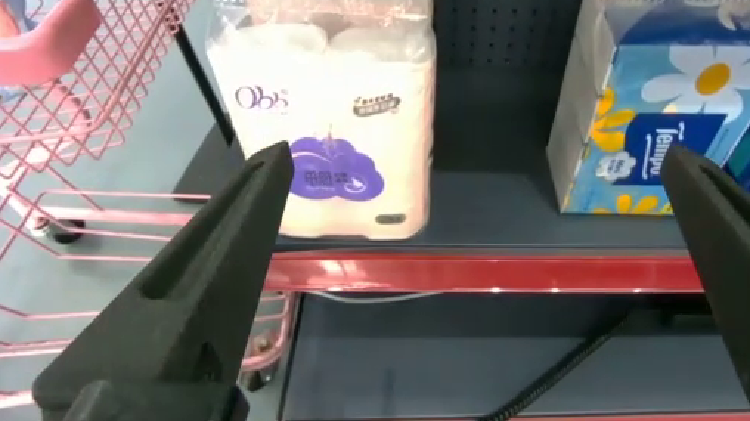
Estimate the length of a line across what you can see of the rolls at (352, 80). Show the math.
Real size: about 15.6 cm
Opposite edges: (215, 75), (434, 83)
Size in the image = sqrt((434 - 215)^2 + (83 - 75)^2) = 219 px
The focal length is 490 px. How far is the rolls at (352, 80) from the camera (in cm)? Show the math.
Distance = focal length * real size / size in the image = 490 * 15.6 / 219 = 34.9 cm
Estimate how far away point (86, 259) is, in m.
1.00
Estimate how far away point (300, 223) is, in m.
0.44
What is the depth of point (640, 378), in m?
0.78
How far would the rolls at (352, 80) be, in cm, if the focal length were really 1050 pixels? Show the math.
Distance = focal length * real size / size in the image = 1050 * 15.6 / 219 = 74.8 cm
